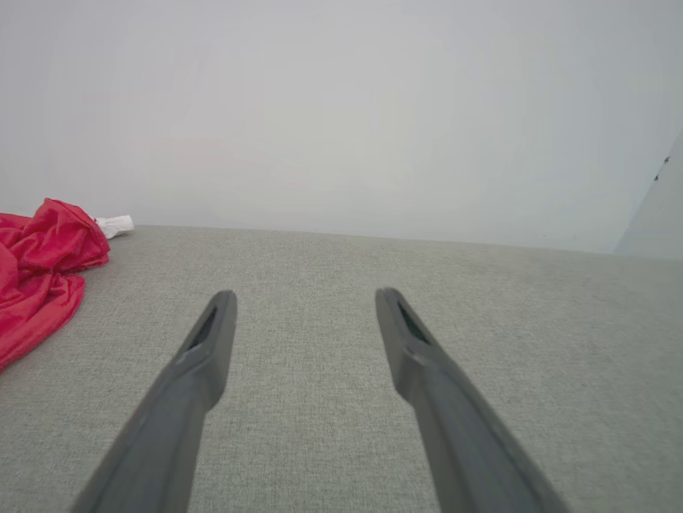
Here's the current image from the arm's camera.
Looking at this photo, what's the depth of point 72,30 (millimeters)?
434 mm
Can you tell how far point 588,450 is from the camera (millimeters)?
231 mm
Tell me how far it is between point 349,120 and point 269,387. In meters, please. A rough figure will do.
0.44 m
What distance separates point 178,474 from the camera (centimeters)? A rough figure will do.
6 cm
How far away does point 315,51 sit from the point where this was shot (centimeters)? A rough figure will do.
49 cm
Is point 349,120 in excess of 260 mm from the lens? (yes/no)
yes
